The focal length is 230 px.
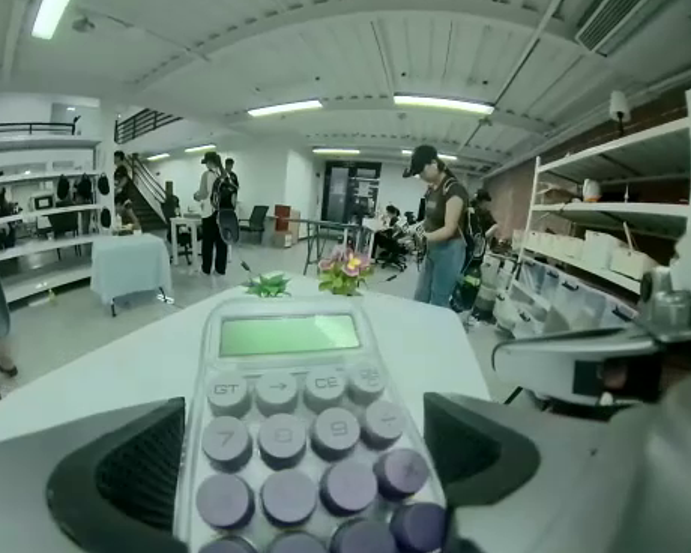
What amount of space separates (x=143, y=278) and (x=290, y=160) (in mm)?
4425

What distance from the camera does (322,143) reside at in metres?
5.219

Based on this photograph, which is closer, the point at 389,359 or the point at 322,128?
the point at 389,359

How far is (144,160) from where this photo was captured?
4548mm

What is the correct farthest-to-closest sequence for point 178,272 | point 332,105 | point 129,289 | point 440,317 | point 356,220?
point 356,220 > point 332,105 > point 178,272 > point 129,289 > point 440,317

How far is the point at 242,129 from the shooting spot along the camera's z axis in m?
4.384

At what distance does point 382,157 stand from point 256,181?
316.6 cm

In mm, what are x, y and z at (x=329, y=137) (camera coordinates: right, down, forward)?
(-294, -3449, 5159)

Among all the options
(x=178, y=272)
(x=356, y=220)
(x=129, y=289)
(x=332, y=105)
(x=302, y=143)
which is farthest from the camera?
(x=302, y=143)

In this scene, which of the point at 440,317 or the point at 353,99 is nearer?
the point at 440,317

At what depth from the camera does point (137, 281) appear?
1.545m

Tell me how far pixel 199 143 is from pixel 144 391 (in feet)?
21.893

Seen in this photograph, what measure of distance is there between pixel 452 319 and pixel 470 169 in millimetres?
6397

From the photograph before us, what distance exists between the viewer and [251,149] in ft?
16.040

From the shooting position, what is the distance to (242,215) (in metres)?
5.320

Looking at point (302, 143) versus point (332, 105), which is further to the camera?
point (302, 143)

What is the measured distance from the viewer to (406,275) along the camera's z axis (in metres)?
4.292

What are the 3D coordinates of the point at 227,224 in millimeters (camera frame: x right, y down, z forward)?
(-1391, -640, 2444)

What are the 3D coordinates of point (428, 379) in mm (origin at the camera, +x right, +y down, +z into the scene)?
(143, 169, 357)

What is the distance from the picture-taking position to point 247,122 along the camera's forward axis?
401.9 cm

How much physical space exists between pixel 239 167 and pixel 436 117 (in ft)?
14.811

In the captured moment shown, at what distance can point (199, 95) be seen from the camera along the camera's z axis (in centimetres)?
271.4

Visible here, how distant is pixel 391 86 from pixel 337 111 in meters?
1.214
